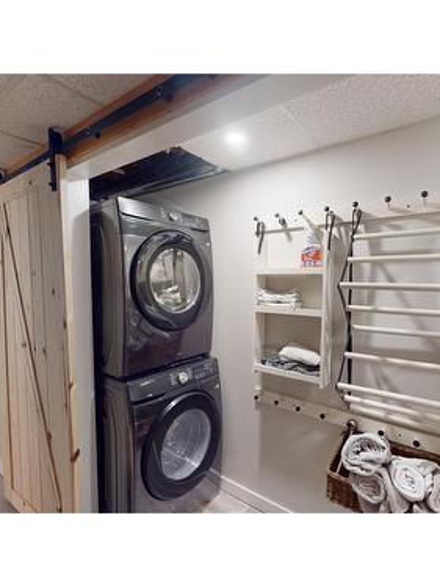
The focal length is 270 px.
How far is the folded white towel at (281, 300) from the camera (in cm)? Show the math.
Opposite edges: (255, 297), (301, 300)
True span ≈ 24.0 cm
Span in pixels = √((301 - 255)² + (300 - 297)²) = 46 px
Distance = focal length · true span / span in pixels = 270 · 24.0 / 46 = 140.9 cm
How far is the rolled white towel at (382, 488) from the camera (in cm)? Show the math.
Opposite edges: (350, 473), (407, 511)
True span ≈ 26.1 cm
Span in pixels = √((407 - 350)² + (511 - 473)²) = 69 px
Distance = focal length · true span / span in pixels = 270 · 26.1 / 69 = 102.1 cm
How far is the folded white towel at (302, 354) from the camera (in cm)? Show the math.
Opposite edges: (279, 351), (321, 359)
True span ≈ 21.2 cm
Span in pixels = √((321 - 279)² + (359 - 351)²) = 43 px
Distance = focal length · true span / span in pixels = 270 · 21.2 / 43 = 133.1 cm
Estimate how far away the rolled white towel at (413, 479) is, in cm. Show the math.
Opposite edges: (389, 468), (437, 468)
True span ≈ 18.1 cm
Span in pixels = 437 - 389 = 48 px
Distance = focal length · true span / span in pixels = 270 · 18.1 / 48 = 101.8 cm
